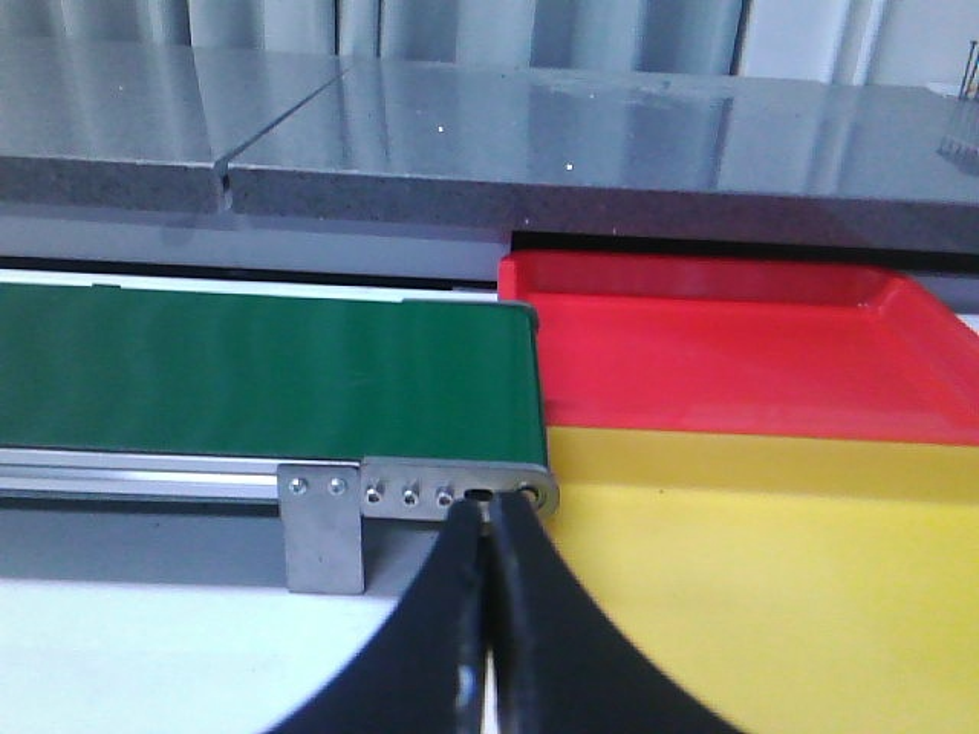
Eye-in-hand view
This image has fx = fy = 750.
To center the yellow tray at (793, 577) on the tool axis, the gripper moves 13.7 cm to the right and 14.9 cm down.
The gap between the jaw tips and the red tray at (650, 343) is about 44.8 cm.
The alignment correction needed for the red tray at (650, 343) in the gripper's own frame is 11.5 cm to the right and 11.7 cm down.
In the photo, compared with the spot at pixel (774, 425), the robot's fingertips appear lower.
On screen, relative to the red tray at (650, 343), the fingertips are lower.
